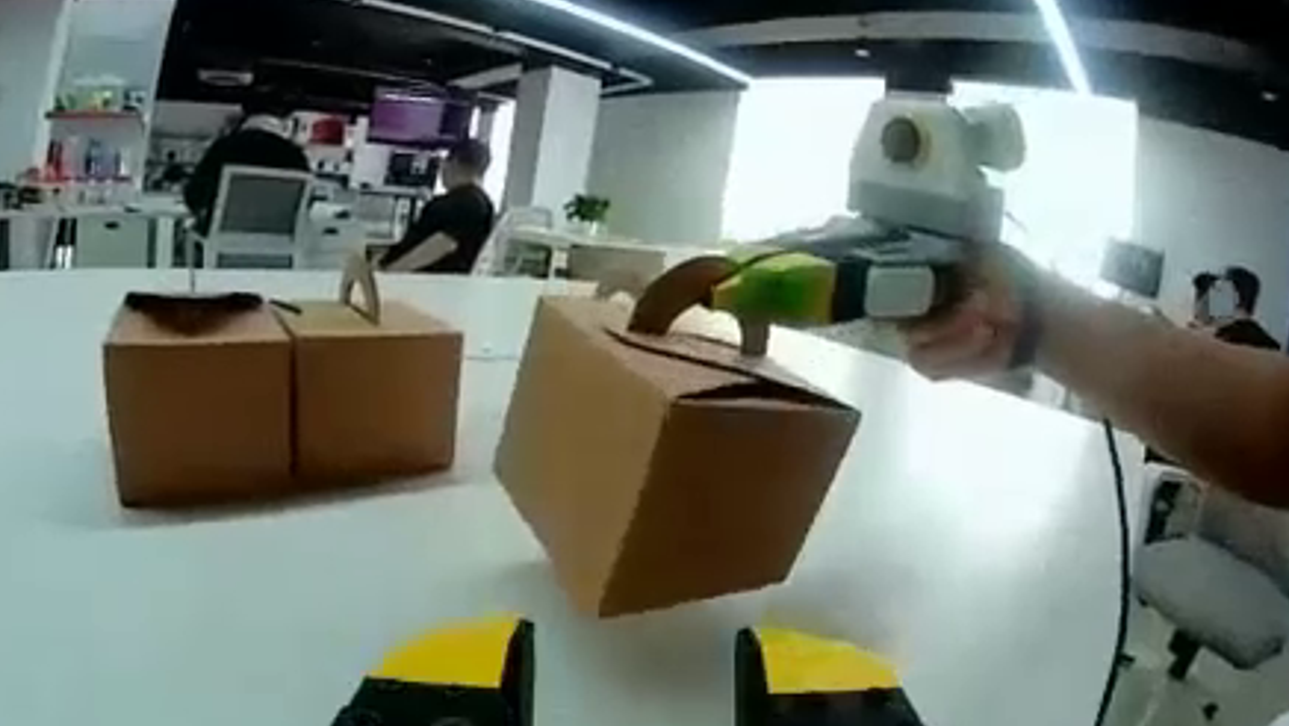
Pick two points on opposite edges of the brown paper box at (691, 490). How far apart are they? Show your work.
Actual size ≈ 12.4 cm
Edges: (505, 424), (807, 532)
Size in pixels = √((807 − 505)² + (532 − 424)²) = 321 px
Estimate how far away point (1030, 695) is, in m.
0.19
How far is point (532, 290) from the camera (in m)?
1.16
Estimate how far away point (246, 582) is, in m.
0.21
